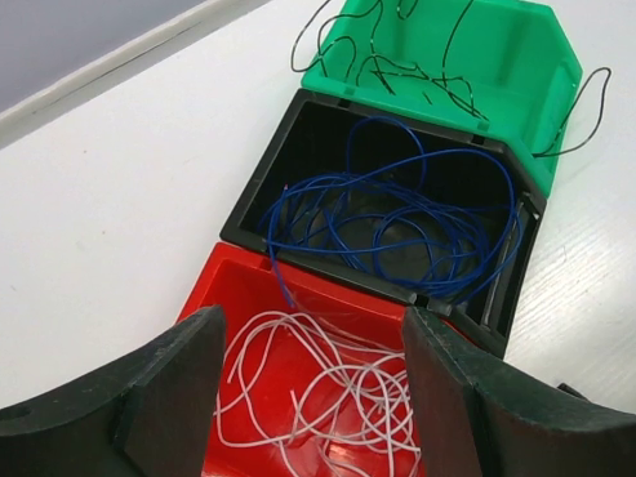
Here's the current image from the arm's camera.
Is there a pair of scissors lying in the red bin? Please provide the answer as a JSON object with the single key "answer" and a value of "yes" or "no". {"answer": "no"}
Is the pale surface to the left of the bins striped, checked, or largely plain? Largely plain
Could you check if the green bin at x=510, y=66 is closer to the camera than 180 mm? No.
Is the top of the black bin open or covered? Open
